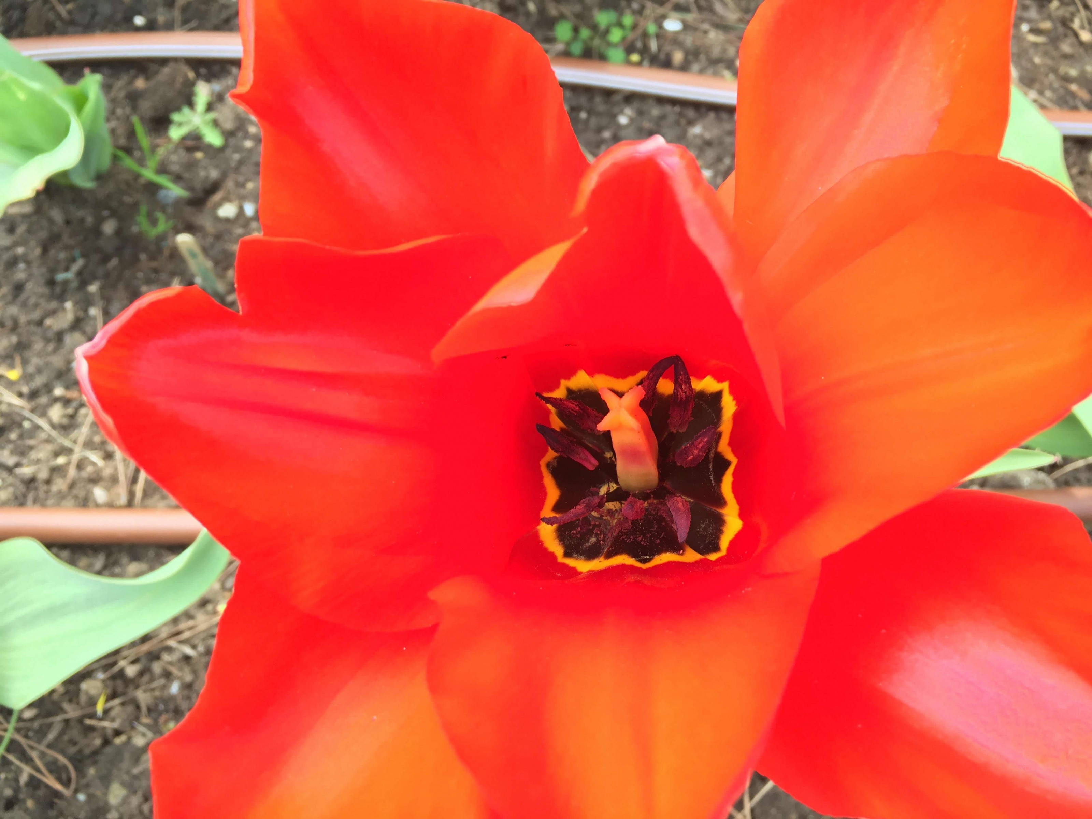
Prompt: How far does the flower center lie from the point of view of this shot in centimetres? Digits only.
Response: 19.0

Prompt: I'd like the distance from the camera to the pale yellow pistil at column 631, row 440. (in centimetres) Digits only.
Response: 18.1

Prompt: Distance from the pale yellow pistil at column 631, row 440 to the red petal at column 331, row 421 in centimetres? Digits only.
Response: 4.2

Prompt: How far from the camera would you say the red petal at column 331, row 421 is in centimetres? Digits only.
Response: 16.4

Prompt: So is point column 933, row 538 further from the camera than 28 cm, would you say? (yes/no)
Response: no

